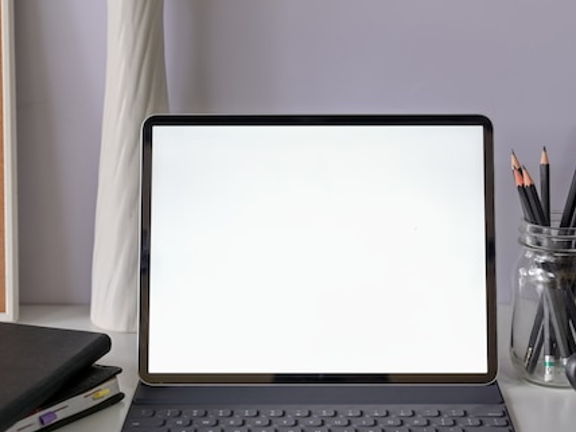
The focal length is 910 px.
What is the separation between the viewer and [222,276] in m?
0.76

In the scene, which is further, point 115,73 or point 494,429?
point 115,73

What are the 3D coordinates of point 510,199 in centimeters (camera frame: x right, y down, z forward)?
(23, -2, 92)

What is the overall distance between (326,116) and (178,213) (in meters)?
0.15

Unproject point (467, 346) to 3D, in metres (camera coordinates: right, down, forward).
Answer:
(0.15, 0.11, 0.75)

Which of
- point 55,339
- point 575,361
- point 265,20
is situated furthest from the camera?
point 265,20

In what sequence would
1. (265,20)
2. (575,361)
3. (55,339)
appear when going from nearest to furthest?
(575,361) < (55,339) < (265,20)

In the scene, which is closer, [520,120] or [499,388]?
[499,388]

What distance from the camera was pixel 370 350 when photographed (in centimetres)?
75

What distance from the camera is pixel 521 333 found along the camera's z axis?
0.78 m

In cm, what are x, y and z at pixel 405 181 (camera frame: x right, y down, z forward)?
(10, -3, 76)

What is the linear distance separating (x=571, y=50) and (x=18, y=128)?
57 cm

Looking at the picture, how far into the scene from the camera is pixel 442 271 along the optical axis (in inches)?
29.8

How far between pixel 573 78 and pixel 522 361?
0.99ft

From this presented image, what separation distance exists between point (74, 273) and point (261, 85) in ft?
0.92

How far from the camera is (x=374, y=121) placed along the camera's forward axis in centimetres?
76

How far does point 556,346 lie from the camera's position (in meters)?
0.76

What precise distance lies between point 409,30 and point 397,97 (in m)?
0.07

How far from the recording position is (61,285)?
0.97 meters

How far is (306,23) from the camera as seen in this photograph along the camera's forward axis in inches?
35.6

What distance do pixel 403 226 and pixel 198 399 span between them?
0.72 ft

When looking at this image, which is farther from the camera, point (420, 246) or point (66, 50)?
point (66, 50)

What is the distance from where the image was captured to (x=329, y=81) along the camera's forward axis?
912 millimetres
